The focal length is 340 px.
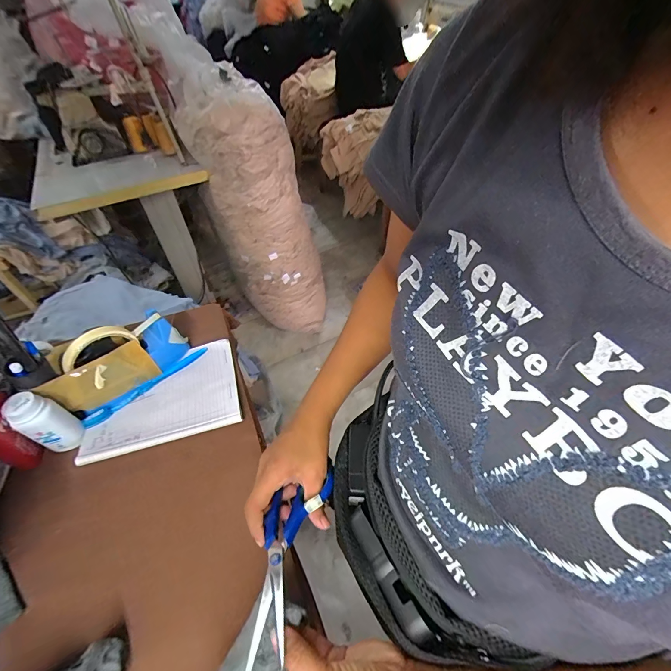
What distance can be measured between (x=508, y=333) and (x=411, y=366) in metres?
0.064

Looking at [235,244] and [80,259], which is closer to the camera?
[235,244]

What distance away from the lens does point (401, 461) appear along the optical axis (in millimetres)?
279

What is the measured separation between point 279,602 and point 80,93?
1423 mm

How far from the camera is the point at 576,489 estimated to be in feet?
0.487

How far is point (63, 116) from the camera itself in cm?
106.4

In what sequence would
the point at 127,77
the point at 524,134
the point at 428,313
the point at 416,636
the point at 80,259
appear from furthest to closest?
the point at 80,259 > the point at 127,77 > the point at 416,636 > the point at 428,313 > the point at 524,134

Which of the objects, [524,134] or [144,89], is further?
[144,89]

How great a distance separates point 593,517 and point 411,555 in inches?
6.17

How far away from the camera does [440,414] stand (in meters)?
0.203

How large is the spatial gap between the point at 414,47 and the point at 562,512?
257.7cm

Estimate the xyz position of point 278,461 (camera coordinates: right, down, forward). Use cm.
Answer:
(-5.9, 13.1, 35.4)

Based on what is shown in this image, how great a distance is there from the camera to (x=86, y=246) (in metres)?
1.524

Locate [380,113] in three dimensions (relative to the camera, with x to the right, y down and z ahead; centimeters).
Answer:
(21.9, -109.2, 167.0)

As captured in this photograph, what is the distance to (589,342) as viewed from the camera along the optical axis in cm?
14.3

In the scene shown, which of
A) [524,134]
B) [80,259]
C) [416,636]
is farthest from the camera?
[80,259]

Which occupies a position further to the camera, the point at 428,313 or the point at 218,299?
the point at 218,299

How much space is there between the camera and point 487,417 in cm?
18.3

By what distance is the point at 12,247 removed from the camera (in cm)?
128.7

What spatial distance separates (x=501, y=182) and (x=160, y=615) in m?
0.492

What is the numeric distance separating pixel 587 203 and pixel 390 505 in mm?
246

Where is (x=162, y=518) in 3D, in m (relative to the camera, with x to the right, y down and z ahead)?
(-0.208, 0.220, 0.409)

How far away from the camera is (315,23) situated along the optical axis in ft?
6.655
